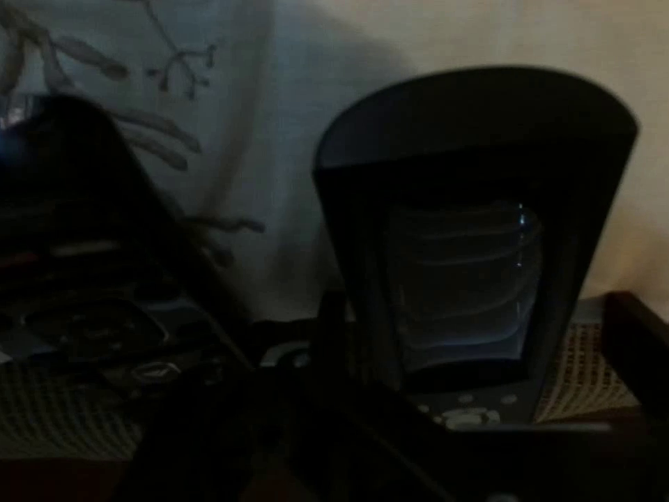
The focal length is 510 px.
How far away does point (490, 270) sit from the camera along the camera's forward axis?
115 mm

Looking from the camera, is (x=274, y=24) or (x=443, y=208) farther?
(x=274, y=24)

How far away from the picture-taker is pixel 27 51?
0.122 meters

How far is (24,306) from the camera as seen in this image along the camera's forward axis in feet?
0.379

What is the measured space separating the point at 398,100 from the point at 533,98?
0.080 ft

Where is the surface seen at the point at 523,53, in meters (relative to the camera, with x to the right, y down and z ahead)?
(0.047, -0.050, 0.125)

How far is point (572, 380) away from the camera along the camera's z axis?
19.5 centimetres

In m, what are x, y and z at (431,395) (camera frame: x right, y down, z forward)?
(0.031, 0.046, 0.159)

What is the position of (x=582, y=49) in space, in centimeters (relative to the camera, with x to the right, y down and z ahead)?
(6.3, -5.2, 12.6)

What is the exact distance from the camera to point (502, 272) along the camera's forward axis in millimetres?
116

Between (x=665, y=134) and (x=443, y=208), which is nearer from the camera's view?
(x=443, y=208)

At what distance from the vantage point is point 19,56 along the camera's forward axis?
4.79 inches

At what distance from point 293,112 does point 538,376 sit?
105 mm

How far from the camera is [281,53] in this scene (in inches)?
4.90

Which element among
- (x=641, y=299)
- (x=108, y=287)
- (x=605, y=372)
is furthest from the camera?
(x=605, y=372)

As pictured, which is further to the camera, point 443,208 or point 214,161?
point 214,161

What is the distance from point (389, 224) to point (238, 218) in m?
0.049

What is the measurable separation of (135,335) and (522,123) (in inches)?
4.06

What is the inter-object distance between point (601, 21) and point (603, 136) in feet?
0.198

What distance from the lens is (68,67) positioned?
0.402 feet

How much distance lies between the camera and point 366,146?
0.305ft

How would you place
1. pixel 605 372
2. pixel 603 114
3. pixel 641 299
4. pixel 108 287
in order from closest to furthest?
pixel 603 114 → pixel 108 287 → pixel 641 299 → pixel 605 372
